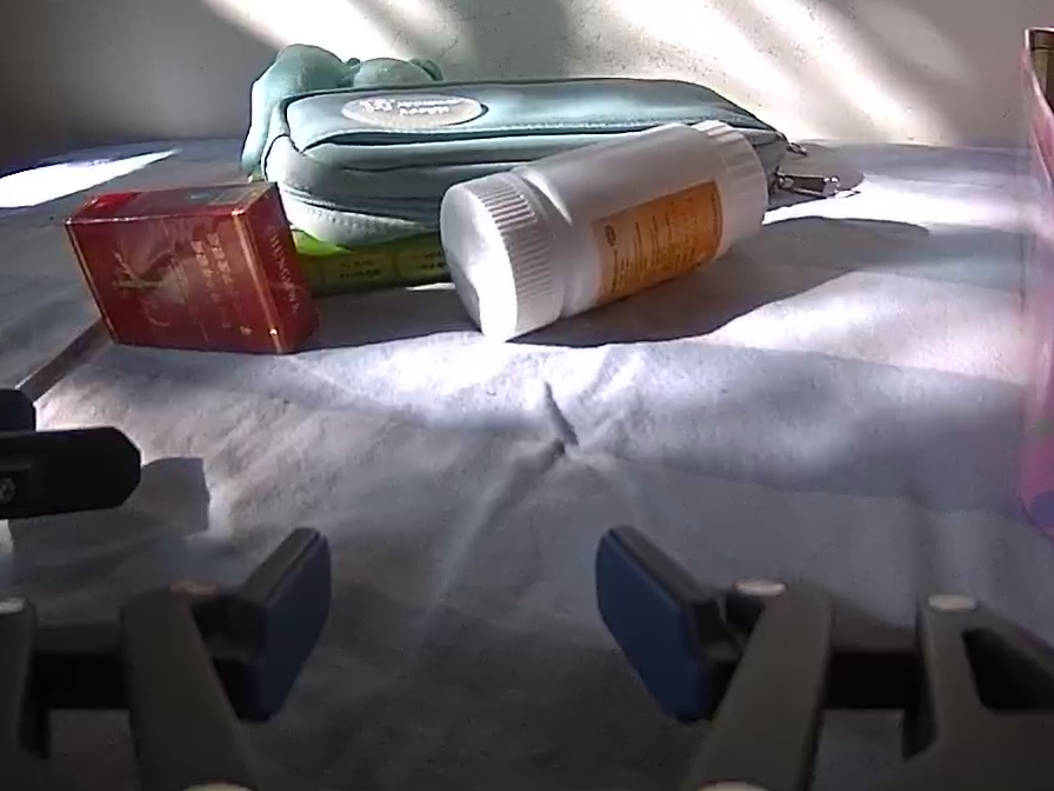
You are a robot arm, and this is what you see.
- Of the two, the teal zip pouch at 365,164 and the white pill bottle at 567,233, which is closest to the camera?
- It's the white pill bottle.
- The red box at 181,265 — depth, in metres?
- Roughly 0.291 m from the viewpoint.
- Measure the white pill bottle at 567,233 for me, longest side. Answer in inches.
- Probably 4.4 in.
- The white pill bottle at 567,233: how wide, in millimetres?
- My estimate is 48 mm.
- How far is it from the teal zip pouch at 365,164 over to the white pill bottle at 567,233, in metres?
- Somewhere around 0.084 m.
